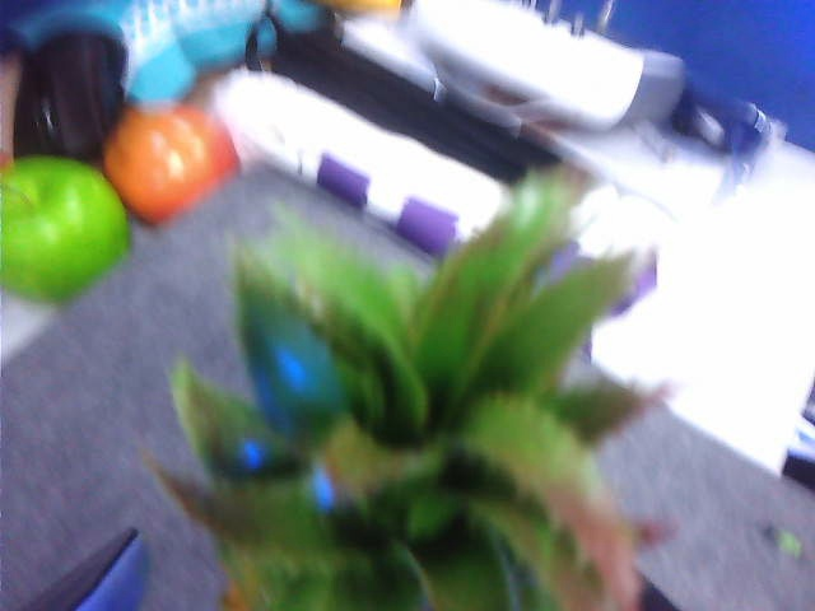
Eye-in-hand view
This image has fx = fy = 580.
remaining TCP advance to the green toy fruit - 212 mm.
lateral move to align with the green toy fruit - Left: 173 mm.
